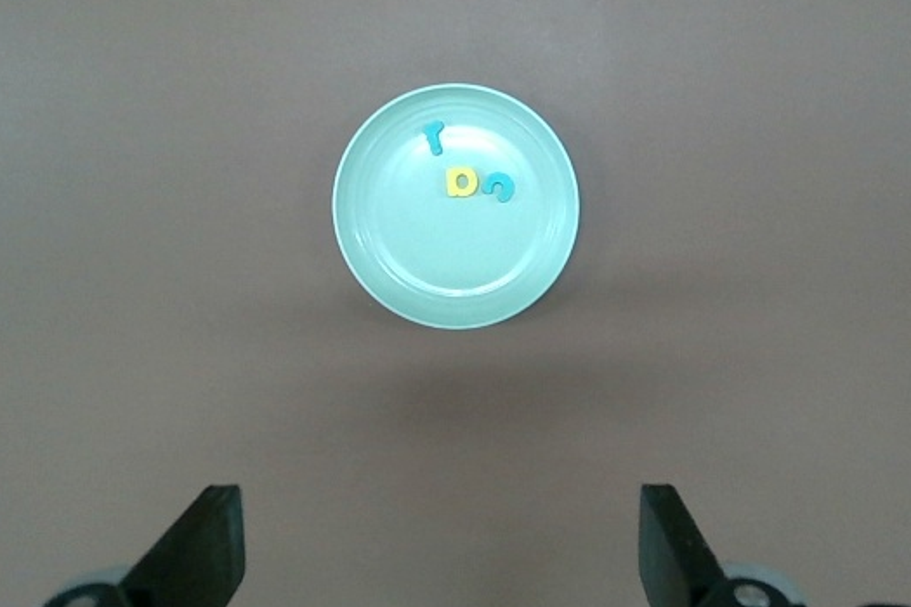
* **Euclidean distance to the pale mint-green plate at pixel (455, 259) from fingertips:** 403 millimeters
